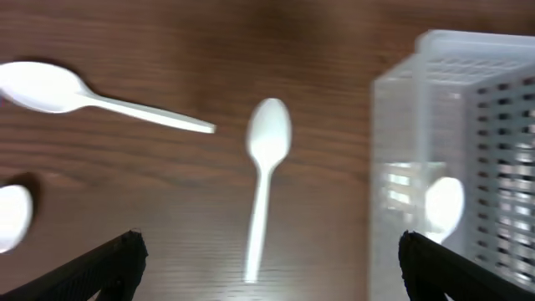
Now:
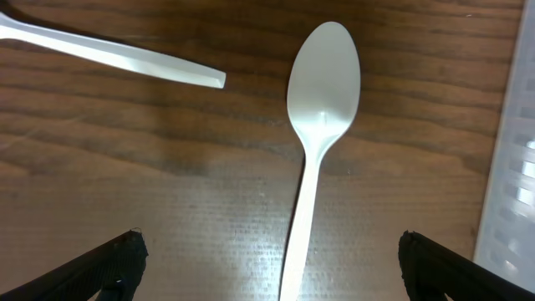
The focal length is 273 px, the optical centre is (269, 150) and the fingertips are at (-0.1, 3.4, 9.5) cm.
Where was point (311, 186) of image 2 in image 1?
[264, 193]
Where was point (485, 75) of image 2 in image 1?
[358, 126]
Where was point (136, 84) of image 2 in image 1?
[162, 130]
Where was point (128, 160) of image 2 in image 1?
[152, 177]
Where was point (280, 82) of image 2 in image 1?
[244, 130]
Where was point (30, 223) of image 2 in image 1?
[82, 220]
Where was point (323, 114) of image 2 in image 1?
[269, 148]
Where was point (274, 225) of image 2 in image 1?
[241, 219]
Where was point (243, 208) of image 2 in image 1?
[221, 207]
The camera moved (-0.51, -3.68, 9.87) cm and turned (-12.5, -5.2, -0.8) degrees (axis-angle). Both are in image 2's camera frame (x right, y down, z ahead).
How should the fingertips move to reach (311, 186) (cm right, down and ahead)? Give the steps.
In image 1: (264, 193)
Lens distortion: small
With the camera's turn undone = (264, 193) rotated by (12.5, 5.2, 0.8) degrees = (289, 133)
Parallax in y = 133 - 186 = -53 px
Pixels from centre = 133 - 150 = -17 px
Depth = (focal length · move down - pixels from centre · move ahead) / parallax = (273 · (-3.68) - (-17) · 9.87) / (-53) = (-1004.64 - (-167.79)) / (-53) = -836.85 / (-53) = 15.8 cm
Right of the camera = (x - centre x) · depth / focal length = (311 - 269) · 15.8 / 273 = 2.4 cm
Down from the camera = (y - centre y) · depth / focal length = (186 - 150) · 15.8 / 273 = 2.1 cm
From the fingertips = (right, down, depth) - fingertips = (2.4, 2.1, 15.8) - (-0.1, 3.4, 9.5) = (2.5, -1.3, 6.3) cm
Between the fingers? no
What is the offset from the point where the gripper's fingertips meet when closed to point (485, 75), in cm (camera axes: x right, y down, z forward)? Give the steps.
In image 1: (358, 126)
Lens distortion: small
With the camera's turn undone = (358, 126) rotated by (12.5, 5.2, 0.8) degrees = (392, 63)
Parallax in x = 392 - 485 = -93 px
Pixels from centre = 392 - 269 = 123 px
Depth = (focal length · move right - pixels from centre · move ahead) / parallax = (273 · (-0.51) - 123 · 9.87) / (-93) = (-139.23 - 1214.01) / (-93) = -1353.24 / (-93) = 14.6 cm
Right of the camera ≈ 11.7 cm
Down from the camera ≈ -4.1 cm
From the fingertips = (right, down, depth) - fingertips = (11.7, -4.1, 14.6) - (-0.1, 3.4, 9.5) = (11.8, -7.5, 5.1) cm
Between the fingers? no
